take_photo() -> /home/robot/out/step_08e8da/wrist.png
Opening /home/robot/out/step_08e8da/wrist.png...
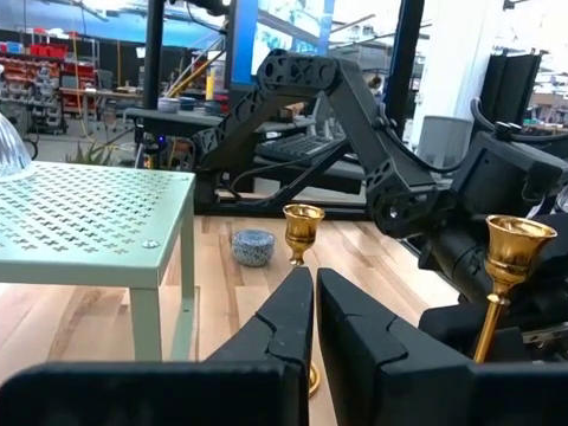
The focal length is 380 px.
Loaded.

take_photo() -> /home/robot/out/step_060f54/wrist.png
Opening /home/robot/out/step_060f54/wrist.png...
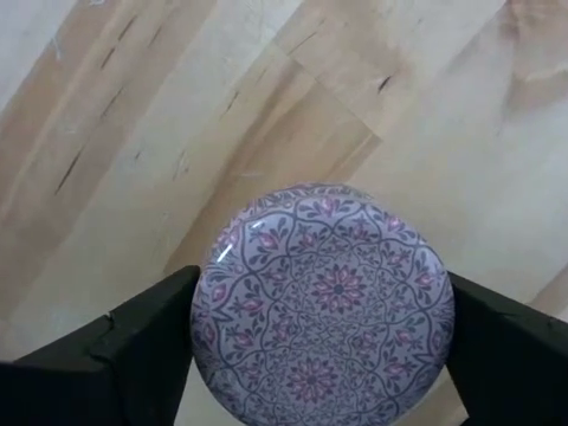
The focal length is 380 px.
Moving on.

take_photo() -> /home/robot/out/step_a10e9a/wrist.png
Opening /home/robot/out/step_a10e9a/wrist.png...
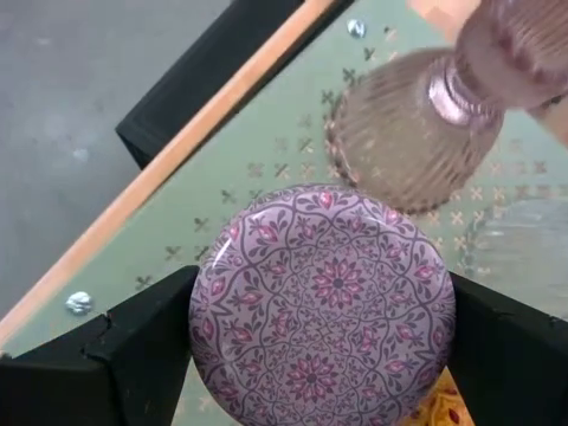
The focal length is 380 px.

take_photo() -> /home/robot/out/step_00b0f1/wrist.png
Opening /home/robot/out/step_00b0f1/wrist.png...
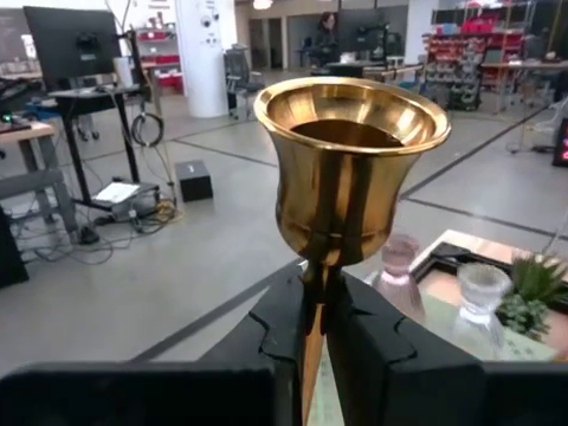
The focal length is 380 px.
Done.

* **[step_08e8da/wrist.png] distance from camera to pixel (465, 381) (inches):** 1.4
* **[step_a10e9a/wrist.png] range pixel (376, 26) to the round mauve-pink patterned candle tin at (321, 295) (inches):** 6.0
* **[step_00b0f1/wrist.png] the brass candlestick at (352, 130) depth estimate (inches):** 3.9
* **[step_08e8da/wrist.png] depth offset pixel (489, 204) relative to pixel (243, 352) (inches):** 9.9
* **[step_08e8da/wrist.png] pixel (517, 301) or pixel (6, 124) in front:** pixel (517, 301)
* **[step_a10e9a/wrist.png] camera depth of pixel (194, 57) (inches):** 24.2
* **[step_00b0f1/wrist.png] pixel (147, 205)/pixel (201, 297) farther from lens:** pixel (147, 205)
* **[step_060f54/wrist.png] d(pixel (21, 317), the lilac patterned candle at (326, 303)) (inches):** 4.6
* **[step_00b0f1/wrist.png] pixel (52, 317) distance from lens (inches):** 83.5
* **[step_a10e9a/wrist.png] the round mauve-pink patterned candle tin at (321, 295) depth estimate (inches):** 3.4
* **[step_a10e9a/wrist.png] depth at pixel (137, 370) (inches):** 2.7
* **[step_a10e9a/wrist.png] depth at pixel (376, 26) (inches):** 7.3
